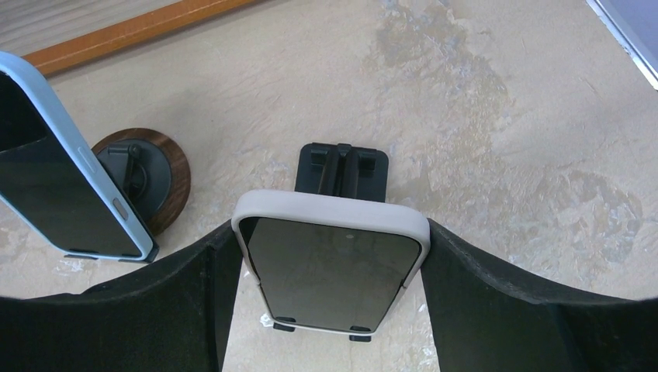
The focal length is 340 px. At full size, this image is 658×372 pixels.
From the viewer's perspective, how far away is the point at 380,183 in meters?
0.260

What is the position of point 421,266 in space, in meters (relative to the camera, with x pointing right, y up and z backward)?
(0.035, -0.031, -0.138)

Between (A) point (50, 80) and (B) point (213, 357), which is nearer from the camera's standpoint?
(B) point (213, 357)

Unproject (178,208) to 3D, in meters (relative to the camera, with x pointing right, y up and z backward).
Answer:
(-0.124, -0.013, -0.266)

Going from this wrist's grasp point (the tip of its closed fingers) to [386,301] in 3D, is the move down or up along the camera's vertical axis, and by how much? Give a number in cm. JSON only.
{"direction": "down", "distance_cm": 4.2}

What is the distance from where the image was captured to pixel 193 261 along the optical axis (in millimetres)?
94

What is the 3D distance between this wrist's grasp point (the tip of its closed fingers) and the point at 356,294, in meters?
0.042

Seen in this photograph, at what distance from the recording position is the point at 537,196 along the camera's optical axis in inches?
10.33

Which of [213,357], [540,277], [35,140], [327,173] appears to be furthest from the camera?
[327,173]

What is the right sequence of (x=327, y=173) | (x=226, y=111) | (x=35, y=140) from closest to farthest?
(x=35, y=140) < (x=327, y=173) < (x=226, y=111)

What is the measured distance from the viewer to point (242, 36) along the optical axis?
11.66 inches

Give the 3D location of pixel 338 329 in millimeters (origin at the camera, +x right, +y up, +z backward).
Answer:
(2, -93, -227)

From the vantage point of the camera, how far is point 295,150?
27.6cm

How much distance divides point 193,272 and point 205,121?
0.219 meters

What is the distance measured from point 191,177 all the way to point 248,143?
0.054m

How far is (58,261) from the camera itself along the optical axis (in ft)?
0.868

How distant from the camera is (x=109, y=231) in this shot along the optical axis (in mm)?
221

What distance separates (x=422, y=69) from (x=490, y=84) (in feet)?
0.189

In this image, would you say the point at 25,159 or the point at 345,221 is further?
the point at 25,159

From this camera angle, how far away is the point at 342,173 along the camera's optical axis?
0.773 ft

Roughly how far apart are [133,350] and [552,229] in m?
0.282

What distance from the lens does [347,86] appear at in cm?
28.4

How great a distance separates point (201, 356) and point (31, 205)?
0.196 meters

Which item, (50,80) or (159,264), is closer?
(159,264)

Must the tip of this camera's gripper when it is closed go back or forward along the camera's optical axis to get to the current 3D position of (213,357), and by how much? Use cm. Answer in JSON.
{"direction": "back", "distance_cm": 4.3}

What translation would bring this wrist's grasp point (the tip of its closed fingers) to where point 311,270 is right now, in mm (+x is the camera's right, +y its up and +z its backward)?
(-9, -20, 0)

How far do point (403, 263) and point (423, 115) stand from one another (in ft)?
0.572
